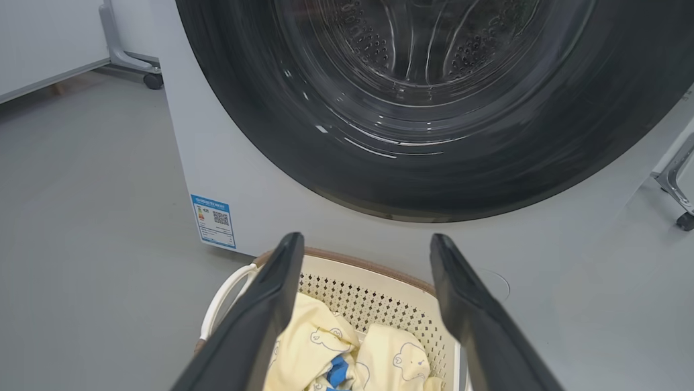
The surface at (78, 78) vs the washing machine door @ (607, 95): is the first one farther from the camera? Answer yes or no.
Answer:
yes
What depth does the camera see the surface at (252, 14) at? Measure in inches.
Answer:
Maybe 13.3 in.
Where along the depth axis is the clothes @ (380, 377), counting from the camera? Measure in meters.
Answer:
I'd say 0.415 m.
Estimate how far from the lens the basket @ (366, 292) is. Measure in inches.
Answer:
About 19.2 in.
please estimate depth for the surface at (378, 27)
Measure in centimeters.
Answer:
The depth is 37.4 cm.
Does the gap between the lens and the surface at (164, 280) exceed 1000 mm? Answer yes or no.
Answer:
no
